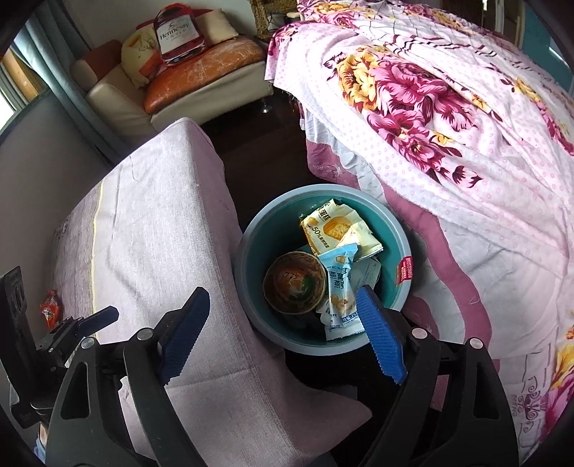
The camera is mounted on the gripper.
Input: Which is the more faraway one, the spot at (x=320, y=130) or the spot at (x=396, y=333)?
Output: The spot at (x=320, y=130).
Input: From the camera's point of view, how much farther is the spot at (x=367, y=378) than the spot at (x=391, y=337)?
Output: 23.8 centimetres.
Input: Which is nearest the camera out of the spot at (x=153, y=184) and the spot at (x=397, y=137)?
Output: The spot at (x=397, y=137).
